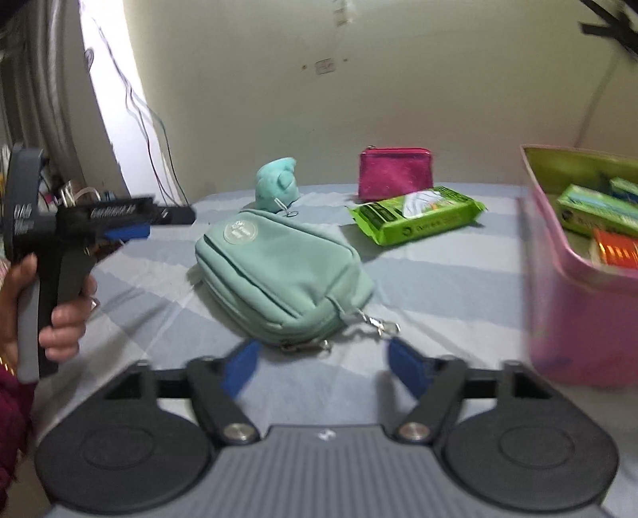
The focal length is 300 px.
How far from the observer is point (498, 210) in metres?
0.299

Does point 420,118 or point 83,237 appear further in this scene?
point 420,118

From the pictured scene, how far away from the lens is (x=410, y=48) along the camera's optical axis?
329mm

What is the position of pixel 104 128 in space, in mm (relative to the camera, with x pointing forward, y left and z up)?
(569, 605, 400)

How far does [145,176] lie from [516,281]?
881 mm

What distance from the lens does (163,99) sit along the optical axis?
60.8cm

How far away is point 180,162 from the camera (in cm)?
71.4

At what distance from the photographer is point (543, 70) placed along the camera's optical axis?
24.8cm

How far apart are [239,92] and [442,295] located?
55.4 cm

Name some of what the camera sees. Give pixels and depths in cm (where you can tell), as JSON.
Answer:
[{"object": "pink tin box", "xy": [566, 311], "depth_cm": 10.0}, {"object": "mint green pouch", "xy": [279, 279]}, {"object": "magenta purse", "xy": [393, 173], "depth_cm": 36.9}, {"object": "green wipes pack", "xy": [415, 215], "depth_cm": 26.9}, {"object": "teal plush toy", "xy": [275, 185], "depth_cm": 41.5}]

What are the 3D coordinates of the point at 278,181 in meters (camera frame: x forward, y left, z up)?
(0.413, 0.068, 0.135)

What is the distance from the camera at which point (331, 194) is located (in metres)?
0.468

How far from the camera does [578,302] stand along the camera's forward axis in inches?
3.67

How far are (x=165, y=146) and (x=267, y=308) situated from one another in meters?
0.777

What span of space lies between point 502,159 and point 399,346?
38.7 cm

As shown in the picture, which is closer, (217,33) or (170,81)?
(217,33)

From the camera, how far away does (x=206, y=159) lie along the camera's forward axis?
0.661 metres

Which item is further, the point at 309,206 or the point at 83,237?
the point at 309,206
